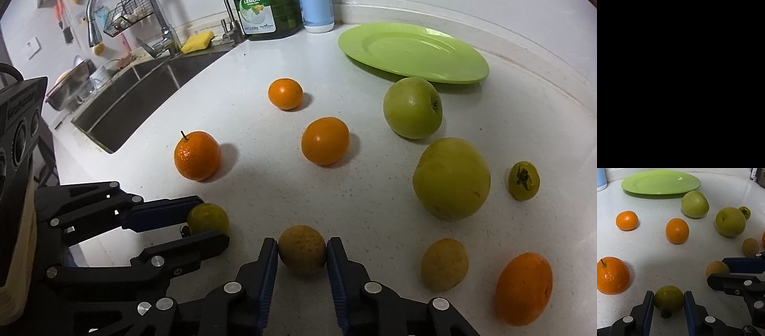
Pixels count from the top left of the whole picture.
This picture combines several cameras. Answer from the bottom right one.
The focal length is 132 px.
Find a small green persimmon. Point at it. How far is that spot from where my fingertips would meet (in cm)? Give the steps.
Where the fingertips would meet: at (668, 295), depth ~ 13.1 cm
Small green persimmon: at (668, 299), depth ~ 10.8 cm
Ahead = object depth - fingertip depth = 10.8 - 13.1 = -2.3 cm
Right of the fingertips ~ 0.0 cm
Down from the fingertips ~ -0.2 cm
Straight-line distance = sqrt(ahead**2 + right**2 + down**2) = sqrt((-2.3)**2 + 0.0**2 + (-0.2)**2) = 2.3 cm
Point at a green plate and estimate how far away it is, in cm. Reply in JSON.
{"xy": [661, 181], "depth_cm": 34.1}
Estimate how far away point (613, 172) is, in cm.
35.7
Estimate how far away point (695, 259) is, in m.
0.17
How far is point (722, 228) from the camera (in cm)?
18.6
